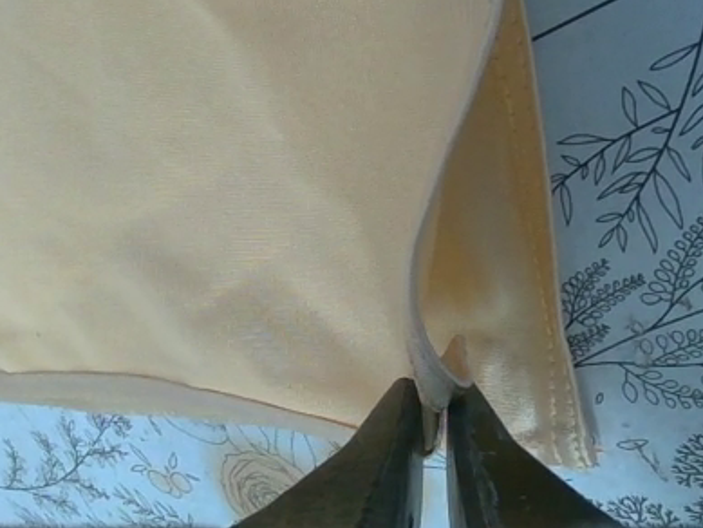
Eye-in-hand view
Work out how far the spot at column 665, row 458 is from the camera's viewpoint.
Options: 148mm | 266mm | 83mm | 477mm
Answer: 148mm
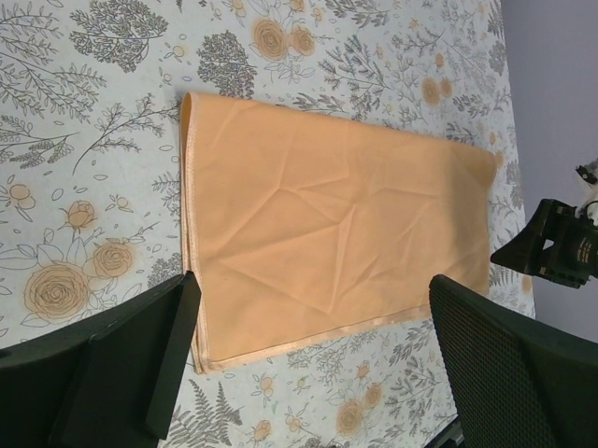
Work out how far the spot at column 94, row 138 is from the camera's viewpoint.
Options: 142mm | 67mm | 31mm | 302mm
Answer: 302mm
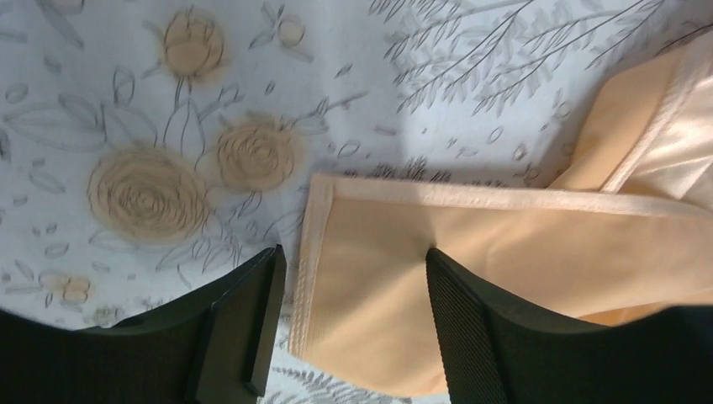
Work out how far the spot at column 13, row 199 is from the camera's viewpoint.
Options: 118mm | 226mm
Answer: 118mm
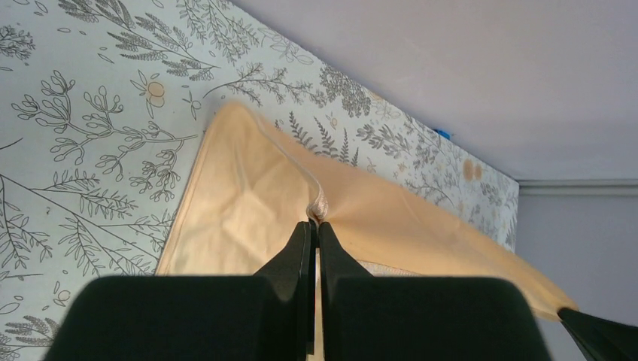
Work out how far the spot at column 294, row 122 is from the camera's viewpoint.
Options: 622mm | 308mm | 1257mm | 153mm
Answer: 308mm
